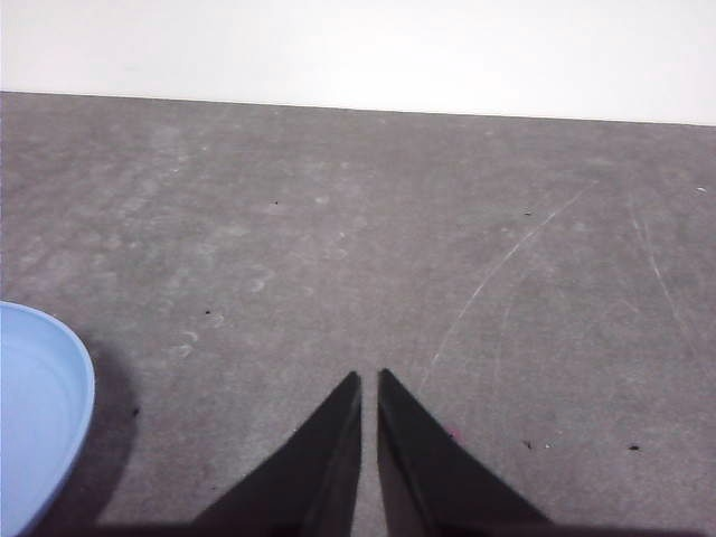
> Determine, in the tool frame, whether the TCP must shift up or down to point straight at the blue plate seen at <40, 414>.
Move down.
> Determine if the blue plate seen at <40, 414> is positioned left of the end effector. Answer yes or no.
Yes
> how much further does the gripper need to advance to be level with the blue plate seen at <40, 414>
Close to 4.1 in.
